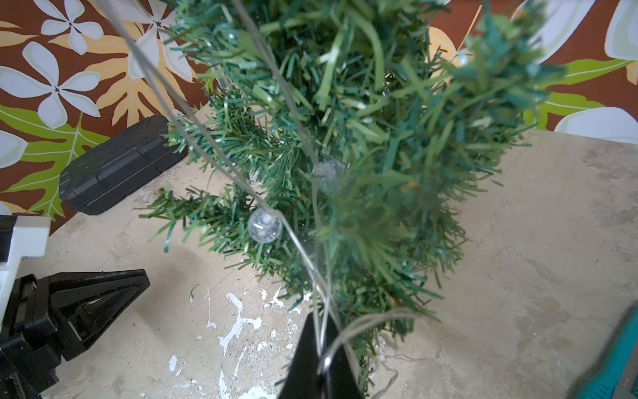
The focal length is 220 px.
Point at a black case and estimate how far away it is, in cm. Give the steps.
Position in the image: (123, 164)
Endpoints: (103, 143), (134, 191)
Span in the image = √((134 − 103)² + (191 − 143)²) = 57 px
Actual span ≈ 13.1 cm
Depth = focal length × actual span / span in the image = 220 × 13.1 / 57 = 50.6 cm
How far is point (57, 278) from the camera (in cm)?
23.6
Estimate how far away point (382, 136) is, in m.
0.074
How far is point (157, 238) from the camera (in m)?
0.420
